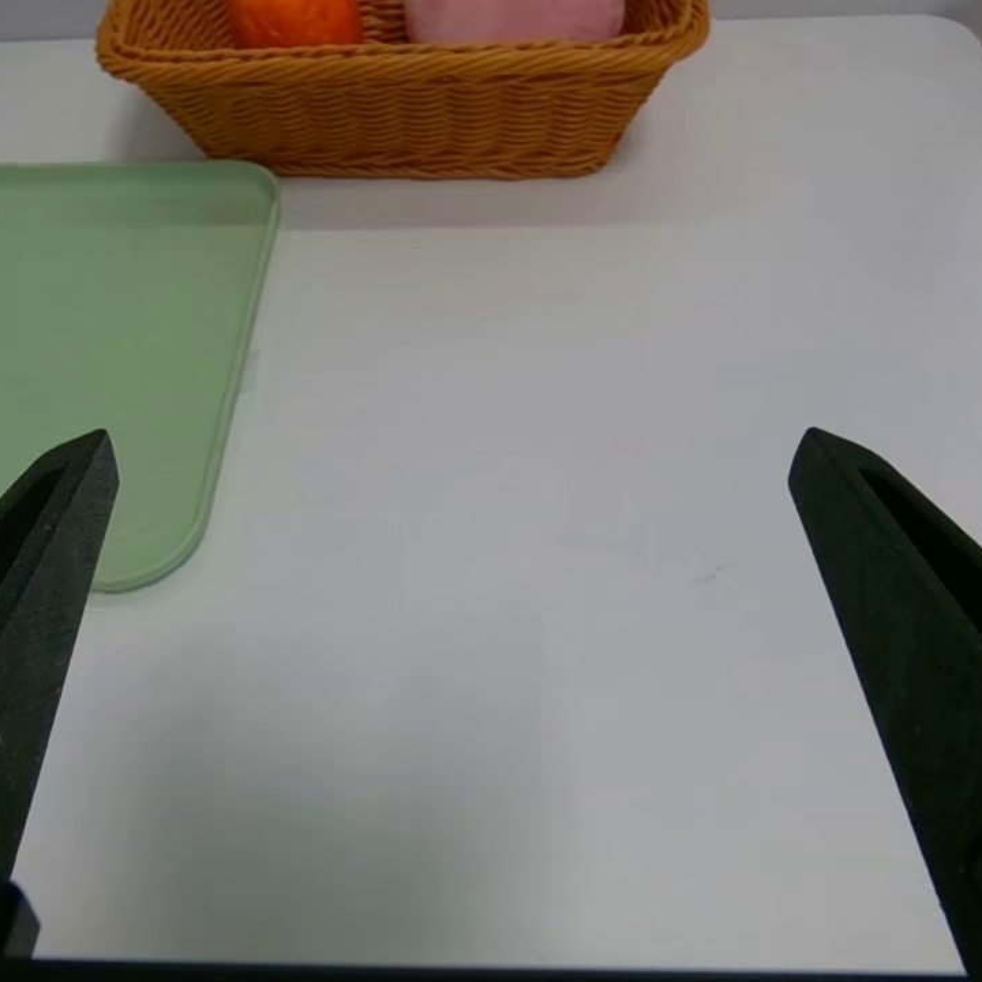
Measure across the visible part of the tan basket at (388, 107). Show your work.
True size ~ 24.1 cm
Edges: (143, 89), (652, 89)
Size in pixels = 652 - 143 = 509 px
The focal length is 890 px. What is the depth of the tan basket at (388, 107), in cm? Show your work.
Depth = focal length * true size / size in pixels = 890 * 24.1 / 509 = 42.1 cm
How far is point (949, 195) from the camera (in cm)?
44.5
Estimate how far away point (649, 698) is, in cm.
30.6
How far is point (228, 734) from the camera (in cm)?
31.1
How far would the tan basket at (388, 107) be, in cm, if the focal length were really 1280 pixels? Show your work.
Depth = focal length * true size / size in pixels = 1280 * 24.1 / 509 = 60.6 cm
